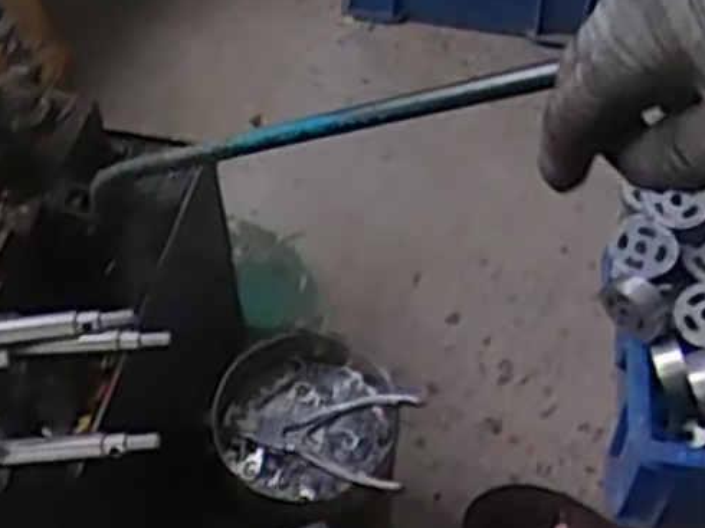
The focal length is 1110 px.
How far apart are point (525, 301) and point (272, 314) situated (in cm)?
24.4

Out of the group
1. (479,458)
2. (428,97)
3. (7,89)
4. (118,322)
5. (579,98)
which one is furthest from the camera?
(479,458)

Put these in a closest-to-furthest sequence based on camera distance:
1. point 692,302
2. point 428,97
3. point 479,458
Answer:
point 428,97
point 692,302
point 479,458

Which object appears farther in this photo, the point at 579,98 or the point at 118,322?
the point at 118,322

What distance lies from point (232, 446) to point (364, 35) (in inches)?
26.85

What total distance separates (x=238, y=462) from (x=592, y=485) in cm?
34.7

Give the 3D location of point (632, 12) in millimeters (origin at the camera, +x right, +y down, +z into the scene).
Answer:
(93, -84, 366)

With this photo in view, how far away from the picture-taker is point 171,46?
4.125ft

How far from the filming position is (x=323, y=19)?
131.9 cm

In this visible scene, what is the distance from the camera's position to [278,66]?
4.189 ft

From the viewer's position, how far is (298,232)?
1115mm

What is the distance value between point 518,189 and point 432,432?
27.0cm

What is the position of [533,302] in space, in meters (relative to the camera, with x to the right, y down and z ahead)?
(0.173, 0.037, 1.072)

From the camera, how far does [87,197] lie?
682 mm

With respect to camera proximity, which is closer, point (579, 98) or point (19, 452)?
point (579, 98)

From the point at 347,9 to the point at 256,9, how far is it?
111mm

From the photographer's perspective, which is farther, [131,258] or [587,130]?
[131,258]

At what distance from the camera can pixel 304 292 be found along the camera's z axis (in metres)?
1.09

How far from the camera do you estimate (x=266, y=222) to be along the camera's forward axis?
111.6 centimetres

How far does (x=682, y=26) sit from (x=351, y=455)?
1.602ft

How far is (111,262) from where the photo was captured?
0.79m

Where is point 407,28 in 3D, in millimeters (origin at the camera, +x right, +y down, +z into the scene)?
(66, -284, 1314)

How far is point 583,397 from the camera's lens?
1018 mm
